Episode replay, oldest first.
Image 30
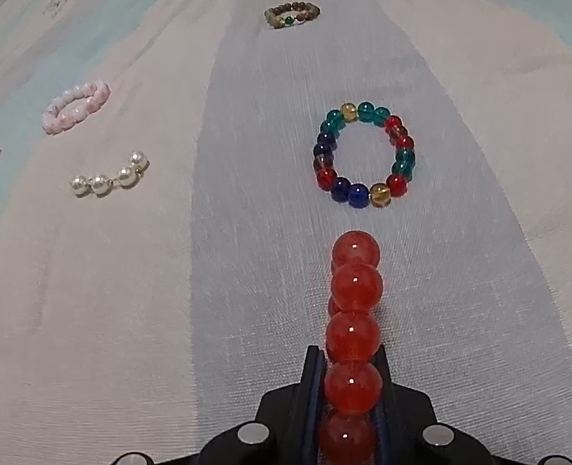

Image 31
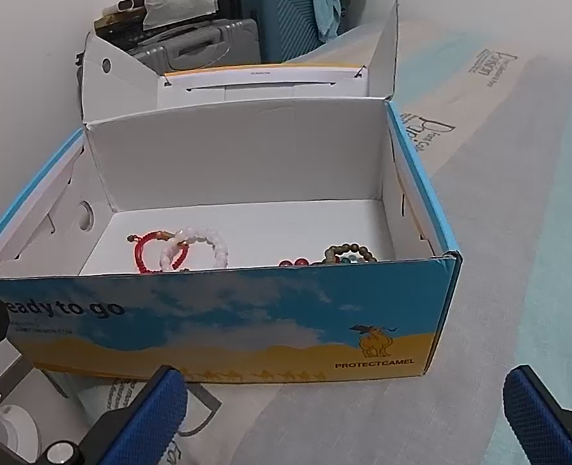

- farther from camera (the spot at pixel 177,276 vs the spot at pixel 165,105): spot at pixel 165,105
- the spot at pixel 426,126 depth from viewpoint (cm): 61
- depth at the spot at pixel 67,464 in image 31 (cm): 6
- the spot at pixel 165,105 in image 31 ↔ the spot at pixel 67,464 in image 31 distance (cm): 62
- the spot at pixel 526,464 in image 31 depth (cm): 19
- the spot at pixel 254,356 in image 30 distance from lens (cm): 14
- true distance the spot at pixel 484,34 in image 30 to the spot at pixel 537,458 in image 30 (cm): 31
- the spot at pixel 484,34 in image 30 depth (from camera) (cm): 27
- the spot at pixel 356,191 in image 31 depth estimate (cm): 42
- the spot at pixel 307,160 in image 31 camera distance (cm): 41
